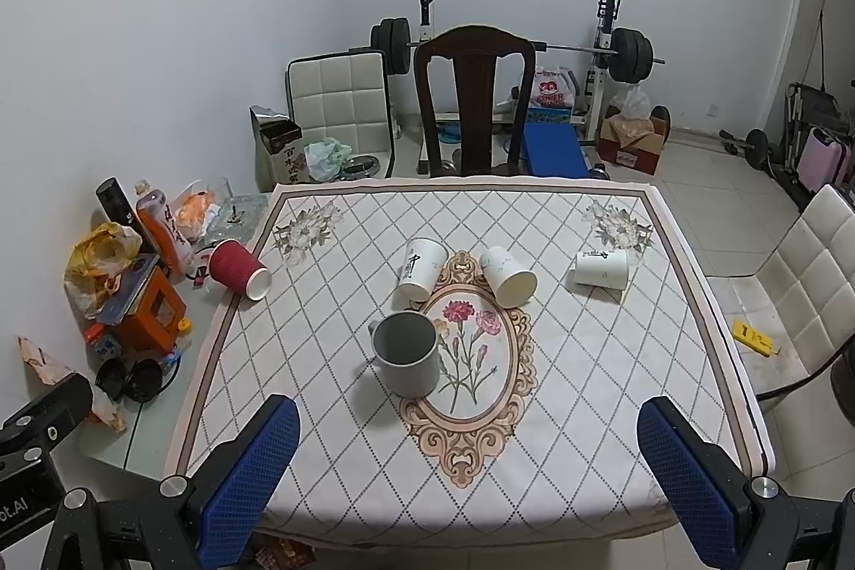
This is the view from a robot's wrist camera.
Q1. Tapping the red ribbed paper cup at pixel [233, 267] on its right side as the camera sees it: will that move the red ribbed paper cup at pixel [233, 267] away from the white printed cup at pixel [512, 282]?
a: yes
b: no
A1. a

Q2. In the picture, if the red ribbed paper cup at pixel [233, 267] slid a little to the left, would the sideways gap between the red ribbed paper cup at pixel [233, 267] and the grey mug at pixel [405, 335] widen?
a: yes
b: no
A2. a

